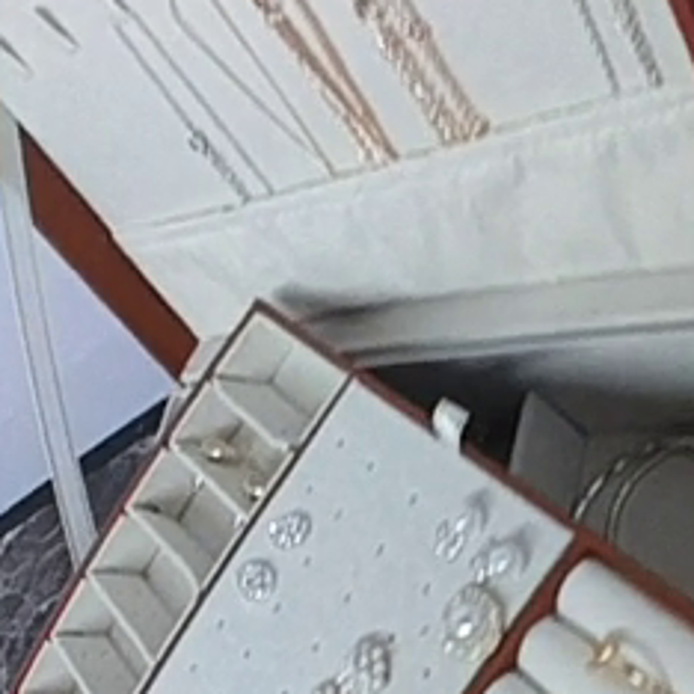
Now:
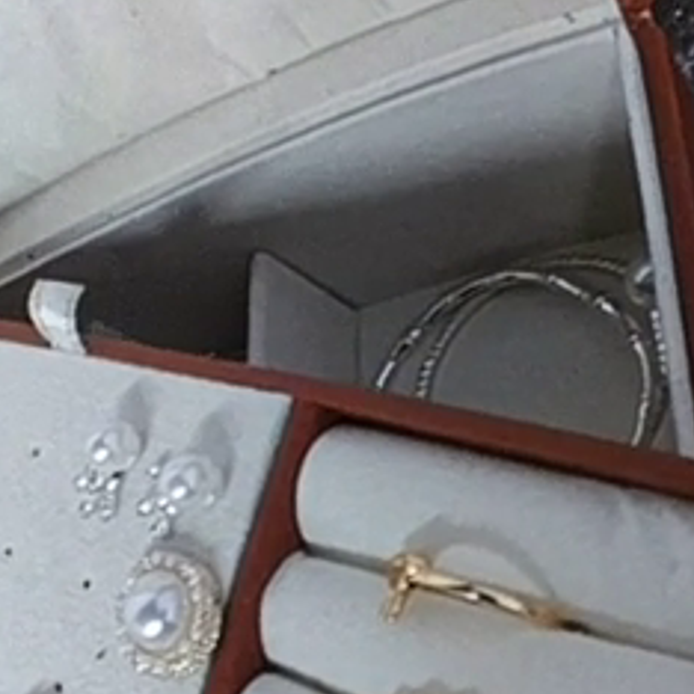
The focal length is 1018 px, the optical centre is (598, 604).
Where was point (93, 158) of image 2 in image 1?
[432, 300]
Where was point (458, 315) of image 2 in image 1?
[649, 461]
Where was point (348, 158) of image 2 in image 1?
[599, 357]
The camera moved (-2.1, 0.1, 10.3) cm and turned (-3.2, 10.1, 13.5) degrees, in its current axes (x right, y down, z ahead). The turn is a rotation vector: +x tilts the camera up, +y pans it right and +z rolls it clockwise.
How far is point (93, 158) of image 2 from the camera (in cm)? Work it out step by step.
Match in image 1: (432, 300)
Lens distortion: too large to triangulate
Depth by eye ≈ 17.3 cm
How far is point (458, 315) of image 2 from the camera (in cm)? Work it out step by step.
Match in image 1: (649, 461)
Lens distortion: too large to triangulate
Depth by eye ≈ 20.1 cm
